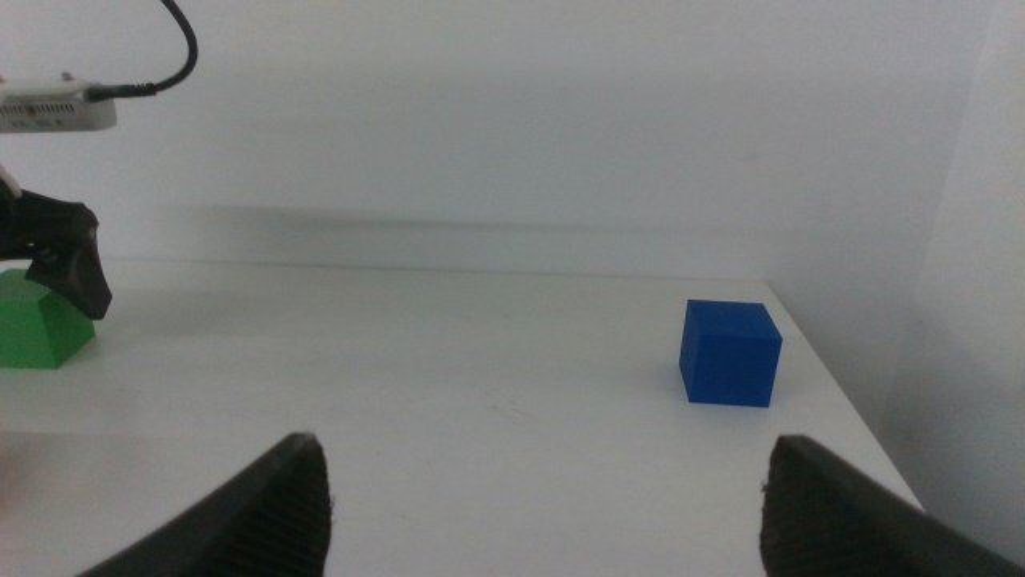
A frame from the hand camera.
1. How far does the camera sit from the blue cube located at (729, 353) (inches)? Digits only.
18.3
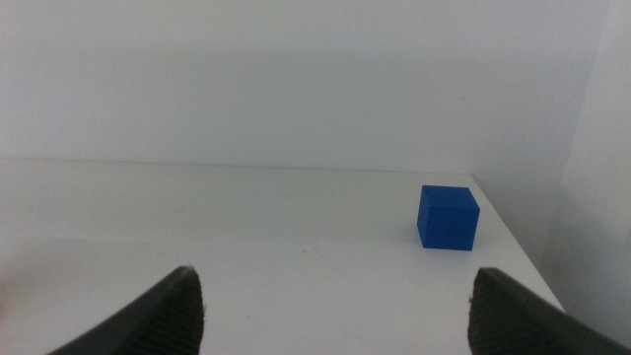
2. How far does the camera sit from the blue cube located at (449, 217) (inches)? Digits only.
18.4
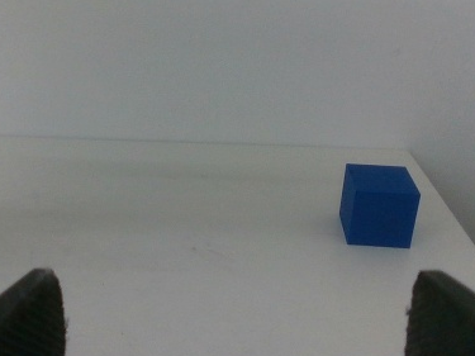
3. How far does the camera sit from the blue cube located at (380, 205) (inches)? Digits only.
18.4
